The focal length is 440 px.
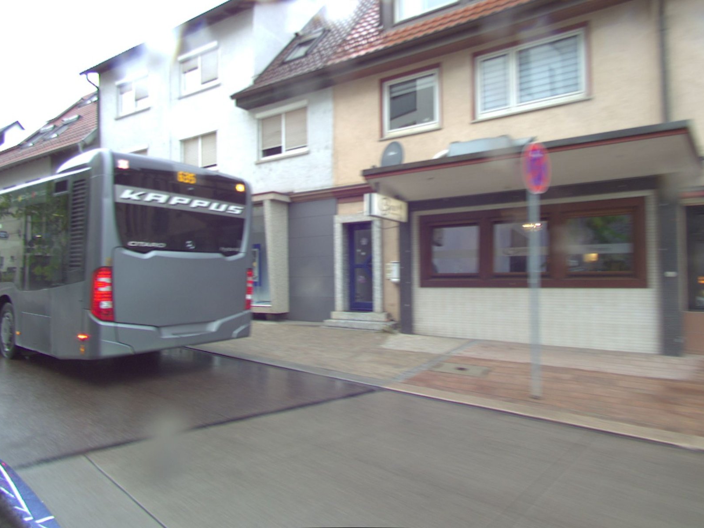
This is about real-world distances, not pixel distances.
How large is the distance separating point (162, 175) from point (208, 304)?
1925 mm

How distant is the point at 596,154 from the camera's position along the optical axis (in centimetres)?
642

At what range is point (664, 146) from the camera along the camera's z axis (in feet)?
20.0

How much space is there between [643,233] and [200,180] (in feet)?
23.0

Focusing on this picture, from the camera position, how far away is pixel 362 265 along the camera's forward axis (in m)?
10.6

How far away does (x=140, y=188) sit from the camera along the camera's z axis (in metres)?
5.81

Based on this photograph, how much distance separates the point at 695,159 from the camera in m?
6.41

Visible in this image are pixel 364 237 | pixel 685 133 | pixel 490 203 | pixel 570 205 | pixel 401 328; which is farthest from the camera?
pixel 364 237

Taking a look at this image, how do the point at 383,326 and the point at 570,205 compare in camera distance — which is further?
the point at 383,326

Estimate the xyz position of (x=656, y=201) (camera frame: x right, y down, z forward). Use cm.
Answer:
(484, -97, 693)

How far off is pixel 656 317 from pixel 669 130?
9.52 ft

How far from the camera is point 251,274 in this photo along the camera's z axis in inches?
293

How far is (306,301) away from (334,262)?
4.34 ft

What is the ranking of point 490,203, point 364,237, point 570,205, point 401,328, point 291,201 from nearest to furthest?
1. point 570,205
2. point 490,203
3. point 401,328
4. point 364,237
5. point 291,201

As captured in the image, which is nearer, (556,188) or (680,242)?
(680,242)

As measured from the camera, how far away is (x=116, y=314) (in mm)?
5598

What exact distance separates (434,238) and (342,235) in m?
2.61

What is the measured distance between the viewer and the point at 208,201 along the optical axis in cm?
667

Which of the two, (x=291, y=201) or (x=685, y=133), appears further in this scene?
(x=291, y=201)

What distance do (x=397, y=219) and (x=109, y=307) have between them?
20.3ft

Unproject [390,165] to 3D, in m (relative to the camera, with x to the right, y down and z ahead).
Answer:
(0.68, -1.72, 7.85)

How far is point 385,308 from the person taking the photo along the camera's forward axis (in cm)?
1009

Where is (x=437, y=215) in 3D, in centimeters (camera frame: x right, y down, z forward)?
(172, -94, 884)
